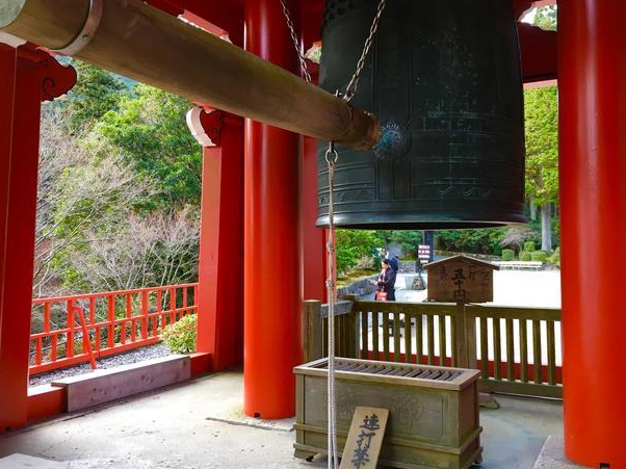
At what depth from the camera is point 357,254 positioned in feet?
53.9

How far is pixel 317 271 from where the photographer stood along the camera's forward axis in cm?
647

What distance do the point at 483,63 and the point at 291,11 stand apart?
2.89 meters

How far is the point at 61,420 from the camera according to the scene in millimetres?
4450

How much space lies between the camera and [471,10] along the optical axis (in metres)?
2.11

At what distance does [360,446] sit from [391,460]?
0.24 meters

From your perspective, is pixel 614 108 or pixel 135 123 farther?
pixel 135 123

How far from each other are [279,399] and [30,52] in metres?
3.36

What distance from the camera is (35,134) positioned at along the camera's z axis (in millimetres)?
4385

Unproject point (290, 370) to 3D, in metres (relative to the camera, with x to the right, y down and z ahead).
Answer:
(-0.18, 1.13, 4.53)

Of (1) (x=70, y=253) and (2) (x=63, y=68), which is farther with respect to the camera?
(1) (x=70, y=253)

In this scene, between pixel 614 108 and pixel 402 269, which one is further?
pixel 402 269

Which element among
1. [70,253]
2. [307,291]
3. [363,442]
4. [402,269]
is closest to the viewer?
[363,442]

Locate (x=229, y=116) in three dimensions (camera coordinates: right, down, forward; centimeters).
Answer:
(-94, -132, 610)

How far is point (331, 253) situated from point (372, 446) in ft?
6.32

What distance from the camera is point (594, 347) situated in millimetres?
3372

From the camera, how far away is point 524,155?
240 cm

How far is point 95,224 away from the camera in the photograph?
36.5 ft

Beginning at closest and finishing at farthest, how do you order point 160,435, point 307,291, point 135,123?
point 160,435
point 307,291
point 135,123

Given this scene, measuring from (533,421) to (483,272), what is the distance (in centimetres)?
132

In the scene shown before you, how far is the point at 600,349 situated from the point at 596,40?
193cm

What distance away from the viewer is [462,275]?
5.06m

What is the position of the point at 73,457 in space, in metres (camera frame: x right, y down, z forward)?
(-1.61, 1.49, 3.69)
